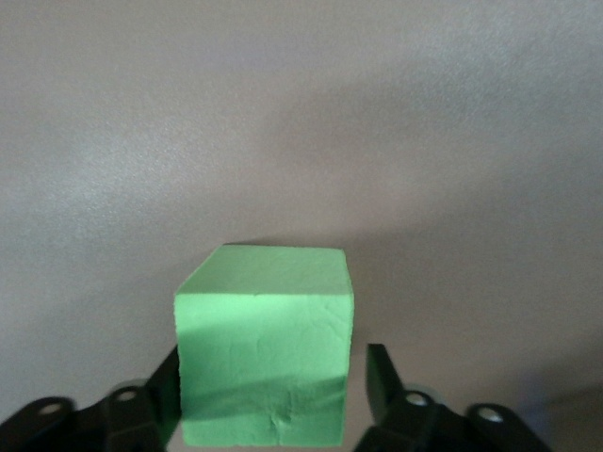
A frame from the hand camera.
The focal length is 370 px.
Q1. how far is the green cube @ (263, 363) off the gripper centerline, left or right? Use m. Just the number. Positive means right.
A1. -0.004

Q2. how far is the green cube @ (263, 363) off the gripper line vertically in the hand cam
Use m. Just the number. Count up as positive.
A2. 0.020

